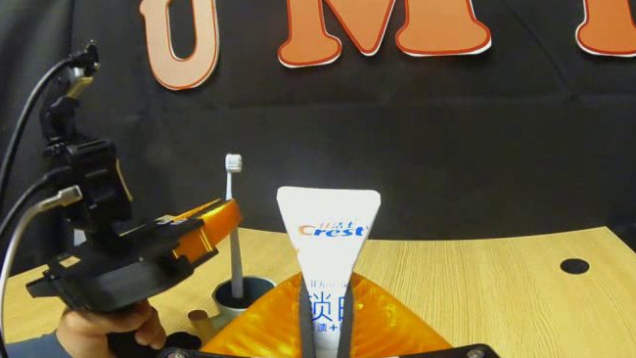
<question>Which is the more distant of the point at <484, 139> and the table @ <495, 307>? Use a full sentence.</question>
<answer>Of the two, the point at <484, 139> and the table @ <495, 307>, the farther is the point at <484, 139>.</answer>
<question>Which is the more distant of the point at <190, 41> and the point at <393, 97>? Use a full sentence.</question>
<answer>Of the two, the point at <190, 41> and the point at <393, 97>, the farther is the point at <190, 41>.</answer>
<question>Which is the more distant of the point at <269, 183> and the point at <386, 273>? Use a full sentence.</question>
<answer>Of the two, the point at <269, 183> and the point at <386, 273>, the farther is the point at <269, 183>.</answer>
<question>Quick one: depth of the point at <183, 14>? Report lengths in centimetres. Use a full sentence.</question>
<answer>Looking through the camera, the point at <183, 14> is about 57.6 cm away.</answer>
